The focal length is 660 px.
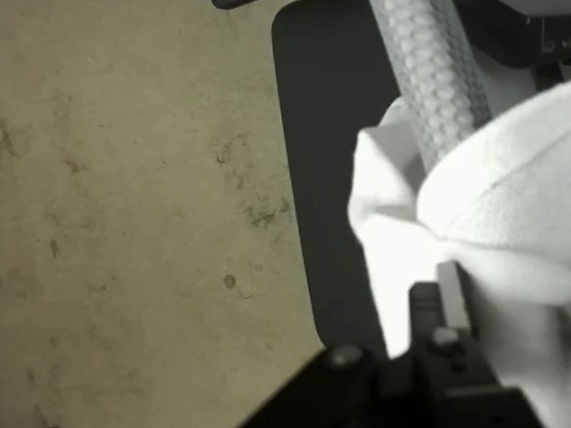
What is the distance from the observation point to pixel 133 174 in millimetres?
1673

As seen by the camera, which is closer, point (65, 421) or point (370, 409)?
point (370, 409)

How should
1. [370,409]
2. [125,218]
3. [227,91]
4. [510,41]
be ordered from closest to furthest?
[370,409]
[510,41]
[227,91]
[125,218]

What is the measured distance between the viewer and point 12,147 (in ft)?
6.256

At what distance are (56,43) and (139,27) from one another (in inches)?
10.80

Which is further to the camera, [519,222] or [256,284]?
[256,284]

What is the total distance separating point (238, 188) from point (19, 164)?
0.721m

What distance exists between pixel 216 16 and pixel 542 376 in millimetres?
1366

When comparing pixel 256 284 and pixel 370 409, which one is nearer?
pixel 370 409

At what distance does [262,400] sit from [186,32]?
855 mm

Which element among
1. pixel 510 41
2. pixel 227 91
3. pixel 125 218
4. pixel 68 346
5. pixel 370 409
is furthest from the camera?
pixel 68 346

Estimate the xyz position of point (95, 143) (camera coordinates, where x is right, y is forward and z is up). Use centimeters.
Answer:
(-45.0, 172.1, 17.0)

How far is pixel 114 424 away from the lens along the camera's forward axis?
1.957 meters

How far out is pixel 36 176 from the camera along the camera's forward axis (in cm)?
187.8

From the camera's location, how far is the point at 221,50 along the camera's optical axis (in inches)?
56.60

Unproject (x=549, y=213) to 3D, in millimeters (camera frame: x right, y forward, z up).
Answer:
(66, 157, 0)

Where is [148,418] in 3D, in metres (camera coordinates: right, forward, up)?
(-0.360, 1.861, -0.553)

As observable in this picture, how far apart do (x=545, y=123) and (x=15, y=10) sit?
1817 mm

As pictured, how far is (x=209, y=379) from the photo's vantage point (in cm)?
169.1

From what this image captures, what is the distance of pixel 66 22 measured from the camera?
1674mm

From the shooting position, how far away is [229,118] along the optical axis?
1.470 m

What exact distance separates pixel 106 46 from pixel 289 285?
2.272ft

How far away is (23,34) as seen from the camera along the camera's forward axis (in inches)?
69.84
